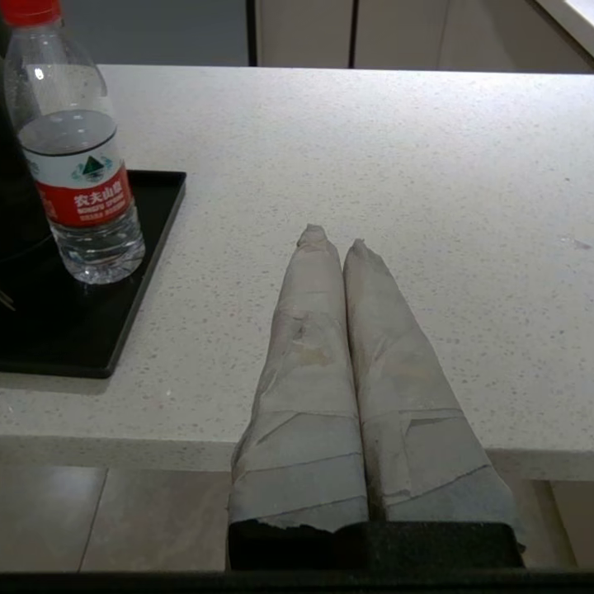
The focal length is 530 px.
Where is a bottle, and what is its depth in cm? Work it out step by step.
Position in the image: (59, 108)
Edge pixels: (23, 151), (115, 123)
Size in pixels = √((115 - 23)² + (151 - 123)²) = 96 px
True size ≈ 6.3 cm
Depth = focal length · true size / size in pixels = 530 · 6.3 / 96 = 34.8 cm
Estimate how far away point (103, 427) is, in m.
0.340
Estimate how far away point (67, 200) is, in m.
0.365
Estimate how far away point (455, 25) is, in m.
1.694
